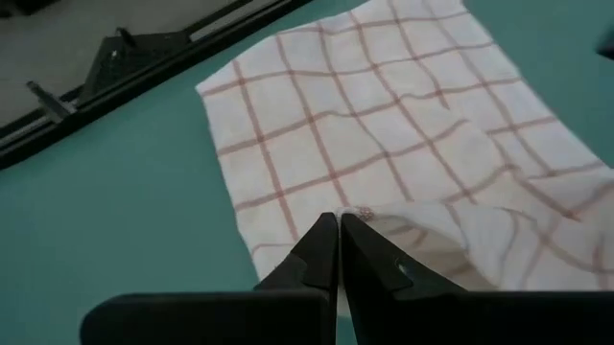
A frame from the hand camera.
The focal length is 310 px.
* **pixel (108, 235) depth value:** 30.1 cm
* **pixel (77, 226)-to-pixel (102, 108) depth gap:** 5.9 cm
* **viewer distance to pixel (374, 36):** 38.8 cm
